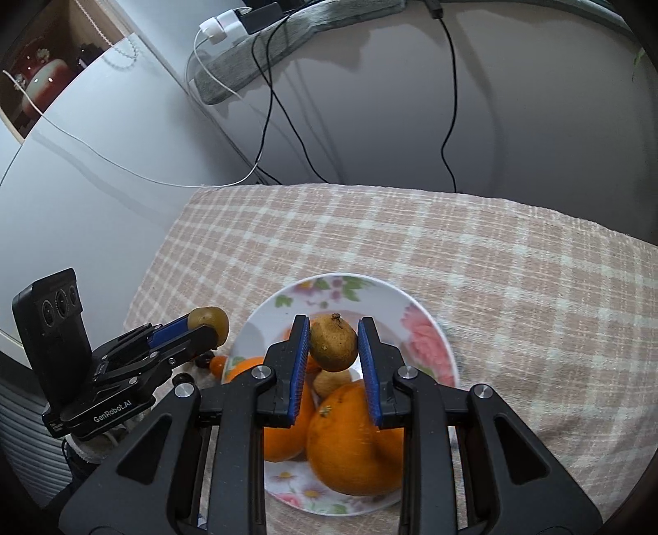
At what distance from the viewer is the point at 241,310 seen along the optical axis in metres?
0.257

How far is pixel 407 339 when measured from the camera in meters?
0.155

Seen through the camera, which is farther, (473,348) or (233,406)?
(473,348)

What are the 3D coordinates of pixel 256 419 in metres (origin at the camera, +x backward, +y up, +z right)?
(-0.061, -0.046, -0.022)

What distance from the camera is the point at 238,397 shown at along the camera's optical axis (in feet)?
0.217

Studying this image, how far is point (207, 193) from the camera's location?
1.416 ft

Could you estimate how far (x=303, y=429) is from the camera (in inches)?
5.09

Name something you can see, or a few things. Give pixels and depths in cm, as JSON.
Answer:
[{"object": "plate", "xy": [432, 329], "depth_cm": 14.1}, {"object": "oranges", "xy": [353, 444], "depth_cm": 9.3}]

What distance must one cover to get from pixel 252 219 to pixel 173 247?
7.84 inches

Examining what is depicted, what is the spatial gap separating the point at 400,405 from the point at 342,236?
0.633 feet

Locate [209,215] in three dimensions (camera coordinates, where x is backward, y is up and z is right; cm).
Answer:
(-38.9, 7.6, -20.4)

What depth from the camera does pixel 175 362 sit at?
13.4 centimetres

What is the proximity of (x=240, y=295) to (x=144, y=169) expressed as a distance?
1.172 feet

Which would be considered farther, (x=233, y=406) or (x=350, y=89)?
(x=350, y=89)

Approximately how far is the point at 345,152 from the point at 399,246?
286mm

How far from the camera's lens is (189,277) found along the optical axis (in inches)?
13.01

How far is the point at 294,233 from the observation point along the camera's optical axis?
0.279 meters
